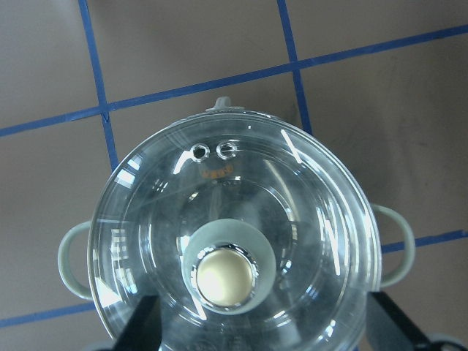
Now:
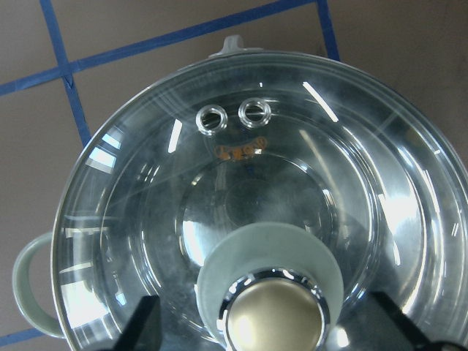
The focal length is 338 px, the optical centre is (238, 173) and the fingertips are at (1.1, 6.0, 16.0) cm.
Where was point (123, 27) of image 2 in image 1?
[150, 81]
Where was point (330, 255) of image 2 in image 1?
[269, 244]
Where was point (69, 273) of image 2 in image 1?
[99, 260]
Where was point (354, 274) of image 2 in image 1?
[308, 276]
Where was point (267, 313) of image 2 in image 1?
[221, 269]
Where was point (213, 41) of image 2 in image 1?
[213, 95]
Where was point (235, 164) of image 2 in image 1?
[223, 187]
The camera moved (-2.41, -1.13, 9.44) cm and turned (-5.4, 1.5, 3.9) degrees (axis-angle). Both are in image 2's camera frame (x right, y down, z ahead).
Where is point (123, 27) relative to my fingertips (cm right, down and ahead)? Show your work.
In image 1: (150, 81)
Lens distortion: small
With the camera's turn undone = (150, 81) rotated by (5.4, -1.5, -3.9) degrees = (130, 52)
Shift in y = 52 − 27 = 25 px
Pixels from centre = 52 − 173 = -121 px
Depth = (focal length × move down − pixels from centre × move ahead) ÷ shift = (338 × (-1.13) − (-121) × 9.44) ÷ 25 = (-381.94 − (-1142.24)) ÷ 25 = 760.3 ÷ 25 = 30.4 cm
Right of the camera = (x − centre x) × depth ÷ focal length = (123 − 238) × 30.4 ÷ 338 = -10.3 cm
Down from the camera = (y − centre y) × depth ÷ focal length = (27 − 173) × 30.4 ÷ 338 = -13.1 cm
From the fingertips = (right, down, depth) − fingertips = (-10.3, -13.1, 30.4) − (1.1, 6.0, 16.0) = (-11.4, -19.1, 14.4) cm
Is that point where the fingertips would close? no
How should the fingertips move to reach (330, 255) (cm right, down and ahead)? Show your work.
In image 1: (269, 244)
Lens distortion: small
With the camera's turn undone = (269, 244) rotated by (5.4, -1.5, -3.9) degrees = (263, 209)
Shift in x = 263 − 330 = -67 px
Pixels from centre = 263 − 238 = 25 px
Depth = (focal length × move right − pixels from centre × move ahead) ÷ shift = (338 × (-2.41) − 25 × 9.44) ÷ (-67) = (-814.58 − 236) ÷ (-67) = -1050.58 ÷ (-67) = 15.7 cm
Right of the camera = (x − centre x) × depth ÷ focal length = (330 − 238) × 15.7 ÷ 338 = 4.3 cm
Down from the camera = (y − centre y) × depth ÷ focal length = (255 − 173) × 15.7 ÷ 338 = 3.8 cm
From the fingertips = (right, down, depth) − fingertips = (4.3, 3.8, 15.7) − (1.1, 6.0, 16.0) = (3.2, -2.2, -0.3) cm
Is that point where the fingertips would close? no
